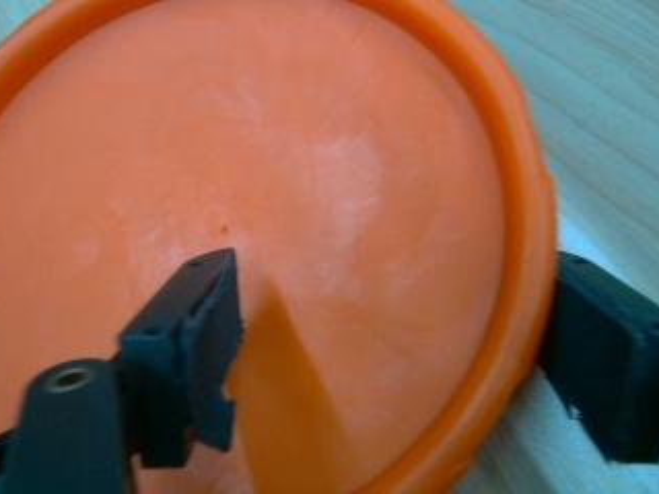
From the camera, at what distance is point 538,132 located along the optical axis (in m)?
0.12

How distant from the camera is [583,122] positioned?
12.5 centimetres

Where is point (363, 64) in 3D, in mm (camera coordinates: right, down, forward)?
(9, -47, 114)

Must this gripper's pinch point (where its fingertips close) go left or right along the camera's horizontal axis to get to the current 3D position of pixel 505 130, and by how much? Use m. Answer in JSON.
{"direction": "right", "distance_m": 0.024}

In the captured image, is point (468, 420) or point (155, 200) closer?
point (468, 420)

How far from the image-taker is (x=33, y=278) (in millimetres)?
103

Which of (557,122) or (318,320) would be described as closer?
(318,320)

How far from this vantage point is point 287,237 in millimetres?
99

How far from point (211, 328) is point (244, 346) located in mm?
20

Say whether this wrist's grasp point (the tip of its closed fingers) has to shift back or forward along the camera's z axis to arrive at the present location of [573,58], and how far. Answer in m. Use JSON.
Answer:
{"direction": "forward", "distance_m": 0.023}

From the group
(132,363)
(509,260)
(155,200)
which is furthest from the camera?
(155,200)

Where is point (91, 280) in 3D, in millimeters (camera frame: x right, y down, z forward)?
(-53, 8, 101)

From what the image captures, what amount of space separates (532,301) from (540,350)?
0.040 ft

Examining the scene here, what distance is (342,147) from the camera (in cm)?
10.6

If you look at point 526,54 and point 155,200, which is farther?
point 526,54

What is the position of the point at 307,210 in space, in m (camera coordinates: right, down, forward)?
(-0.005, -0.008, 0.101)

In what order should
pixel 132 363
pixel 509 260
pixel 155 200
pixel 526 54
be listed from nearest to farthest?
pixel 132 363
pixel 509 260
pixel 155 200
pixel 526 54

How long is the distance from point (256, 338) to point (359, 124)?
0.181ft

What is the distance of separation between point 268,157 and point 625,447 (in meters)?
0.09

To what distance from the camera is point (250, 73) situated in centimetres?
12.2

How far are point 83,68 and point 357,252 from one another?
0.10m

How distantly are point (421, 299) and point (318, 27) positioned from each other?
0.08m

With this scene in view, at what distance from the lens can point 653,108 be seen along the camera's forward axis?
12.5 cm

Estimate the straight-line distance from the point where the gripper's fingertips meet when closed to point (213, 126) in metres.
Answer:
0.06

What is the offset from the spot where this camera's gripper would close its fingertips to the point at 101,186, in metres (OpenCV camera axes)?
(-0.069, -0.022, 0.001)

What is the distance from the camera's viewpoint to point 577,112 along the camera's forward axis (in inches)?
4.99

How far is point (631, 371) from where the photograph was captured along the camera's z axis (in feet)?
0.20
